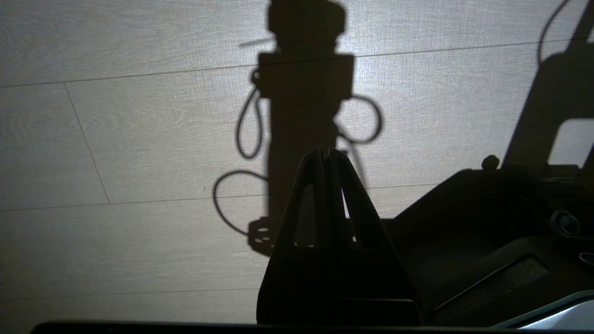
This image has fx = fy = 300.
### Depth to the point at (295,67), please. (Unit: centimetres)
approximately 40.8 cm

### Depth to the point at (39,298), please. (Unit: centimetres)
approximately 60.2 cm

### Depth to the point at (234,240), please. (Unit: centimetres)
approximately 52.1 cm

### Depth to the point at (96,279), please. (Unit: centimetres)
approximately 57.3 cm

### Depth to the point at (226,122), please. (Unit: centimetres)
approximately 43.9 cm

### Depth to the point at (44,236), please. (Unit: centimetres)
approximately 53.8 cm

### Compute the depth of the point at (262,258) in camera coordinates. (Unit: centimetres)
approximately 53.5 cm

